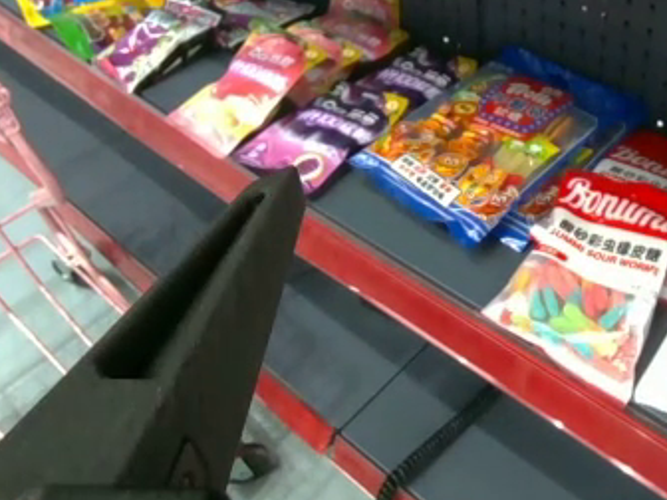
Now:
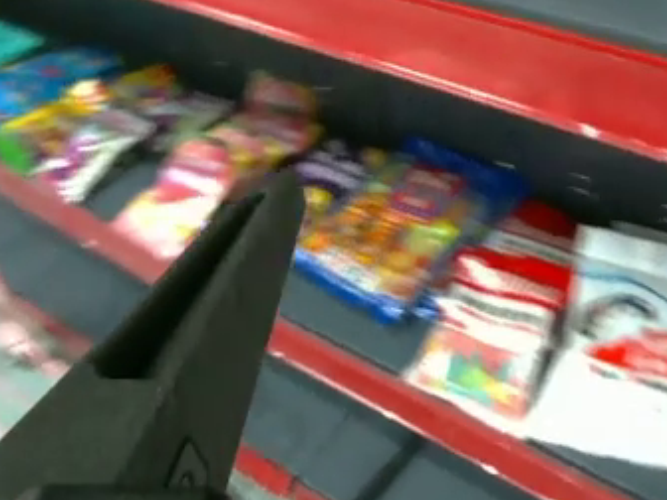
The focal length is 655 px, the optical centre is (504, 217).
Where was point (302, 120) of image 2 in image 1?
[386, 26]
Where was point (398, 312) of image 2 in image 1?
[481, 234]
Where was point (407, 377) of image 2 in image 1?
[489, 314]
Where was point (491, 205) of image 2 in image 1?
[599, 126]
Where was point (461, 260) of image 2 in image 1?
[562, 183]
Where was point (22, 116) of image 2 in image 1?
[91, 3]
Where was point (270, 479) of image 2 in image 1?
[309, 430]
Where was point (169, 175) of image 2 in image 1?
[235, 68]
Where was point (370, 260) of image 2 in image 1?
[452, 173]
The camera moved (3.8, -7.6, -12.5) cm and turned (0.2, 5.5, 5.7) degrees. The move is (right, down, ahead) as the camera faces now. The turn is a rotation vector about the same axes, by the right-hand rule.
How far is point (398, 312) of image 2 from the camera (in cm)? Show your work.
Match in image 1: (481, 234)
Lens distortion: small
Without the rotation = (481, 234) rotated by (-0.2, -5.5, -5.7) degrees = (420, 242)
Parallax in y = 242 - 312 = -70 px
Pixels from centre = 242 - 217 = 25 px
Depth = (focal length * move down - pixels from centre * move ahead) / parallax = (655 * (-7.6) - 25 * (-12.5)) / (-70) = (-4978 - (-312.5)) / (-70) = -4665.5 / (-70) = 66.7 cm
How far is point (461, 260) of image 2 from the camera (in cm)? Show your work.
Match in image 1: (562, 183)
Lens distortion: small
Without the rotation = (562, 183) rotated by (-0.2, -5.5, -5.7) degrees = (496, 183)
Parallax in y = 183 - 260 = -77 px
Pixels from centre = 183 - 217 = -34 px
Depth = (focal length * move down - pixels from centre * move ahead) / parallax = (655 * (-7.6) - (-34) * (-12.5)) / (-77) = (-4978 - 425) / (-77) = -5403 / (-77) = 70.2 cm
